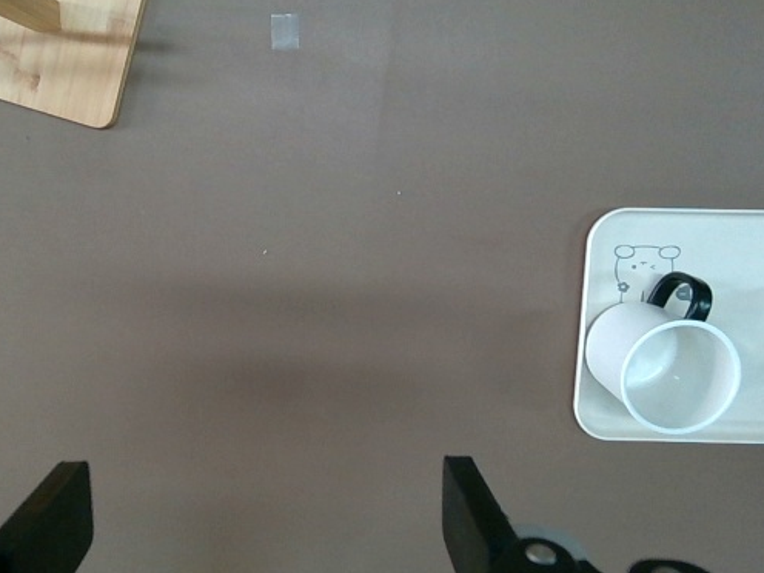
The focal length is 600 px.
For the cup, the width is 94 millimeters.
